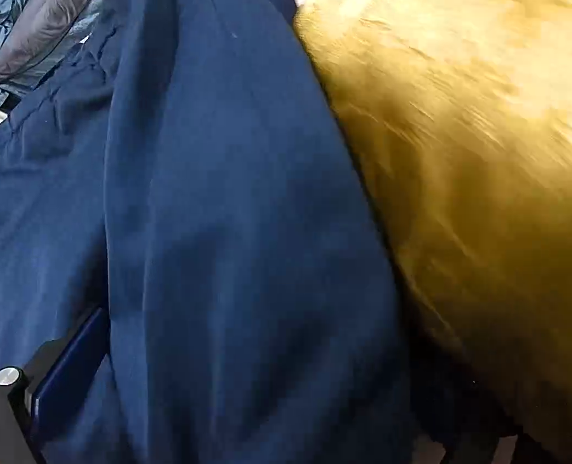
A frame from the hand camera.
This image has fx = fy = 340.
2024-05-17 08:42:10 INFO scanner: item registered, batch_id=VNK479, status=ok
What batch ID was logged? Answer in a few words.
VNK479
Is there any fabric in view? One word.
Yes
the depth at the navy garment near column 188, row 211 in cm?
8.1cm from the camera.
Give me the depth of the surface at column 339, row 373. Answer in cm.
The depth is 6.5cm.
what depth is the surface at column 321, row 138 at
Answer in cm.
The camera is 6.9cm from the surface at column 321, row 138.
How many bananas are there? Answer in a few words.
There are none
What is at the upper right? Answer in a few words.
Shiny golden-yellow material
